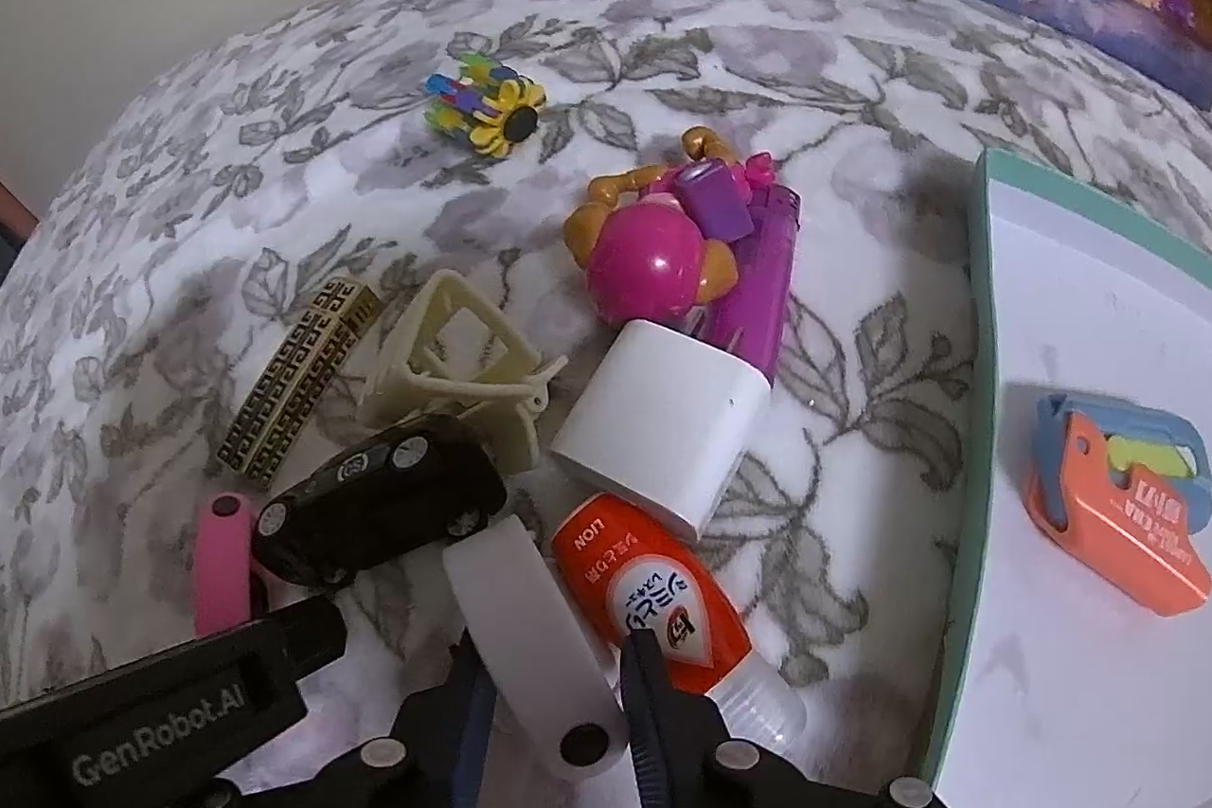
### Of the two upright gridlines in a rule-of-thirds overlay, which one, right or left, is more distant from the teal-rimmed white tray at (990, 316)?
left

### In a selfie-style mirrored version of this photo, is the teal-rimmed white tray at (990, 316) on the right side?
no

